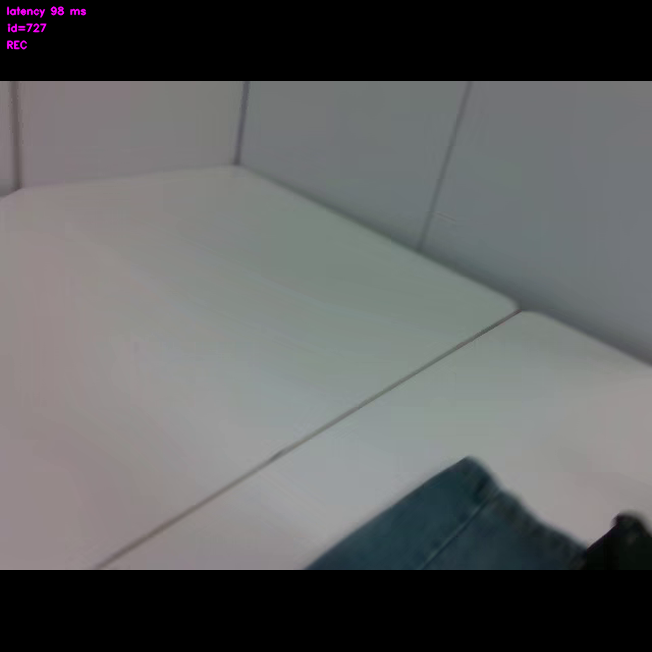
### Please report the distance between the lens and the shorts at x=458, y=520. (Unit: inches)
18.3

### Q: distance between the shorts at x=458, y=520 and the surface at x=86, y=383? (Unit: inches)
12.9

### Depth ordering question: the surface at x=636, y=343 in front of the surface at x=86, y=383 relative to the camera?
nope

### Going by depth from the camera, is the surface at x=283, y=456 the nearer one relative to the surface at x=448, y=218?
yep

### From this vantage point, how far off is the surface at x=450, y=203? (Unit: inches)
35.5

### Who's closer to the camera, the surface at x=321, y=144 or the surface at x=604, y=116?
surface at x=604, y=116

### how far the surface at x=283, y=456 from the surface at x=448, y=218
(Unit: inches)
21.0

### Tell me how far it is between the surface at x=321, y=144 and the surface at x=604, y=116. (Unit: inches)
17.2

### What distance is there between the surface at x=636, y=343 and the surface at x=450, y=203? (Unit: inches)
12.2

